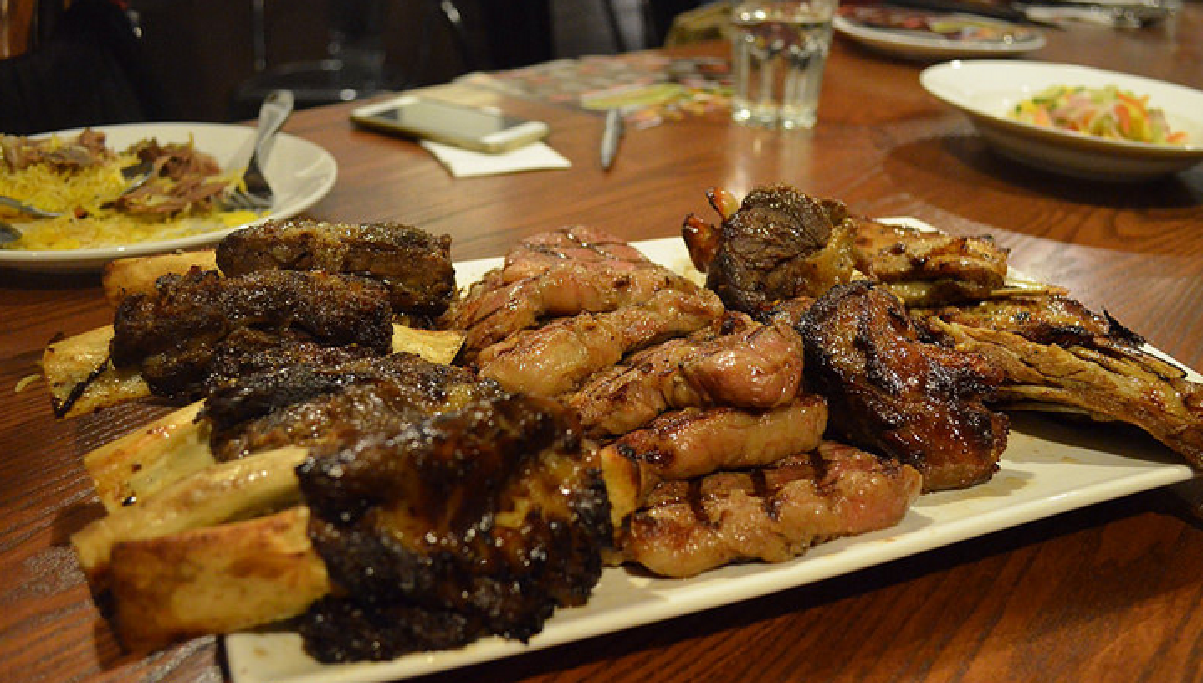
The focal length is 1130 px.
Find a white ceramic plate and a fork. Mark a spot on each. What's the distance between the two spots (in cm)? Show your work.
White ceramic plate: pixel (937, 42), depth: about 108.8 cm
Fork: pixel (260, 154), depth: about 71.8 cm
Difference in the image plane: about 56.9 cm
Depth difference = 108.8 - 71.8 = 37.0 cm
Straight-line distance = sqrt(difference in the image plane^2 + depth difference^2) = sqrt(56.9^2 + 37.0^2) = 67.9 cm
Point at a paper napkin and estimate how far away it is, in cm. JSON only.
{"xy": [496, 161], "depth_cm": 80.4}
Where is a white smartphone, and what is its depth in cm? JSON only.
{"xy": [450, 123], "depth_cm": 84.6}
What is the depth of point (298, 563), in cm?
39.1
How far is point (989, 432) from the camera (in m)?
0.465
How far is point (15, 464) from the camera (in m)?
0.490
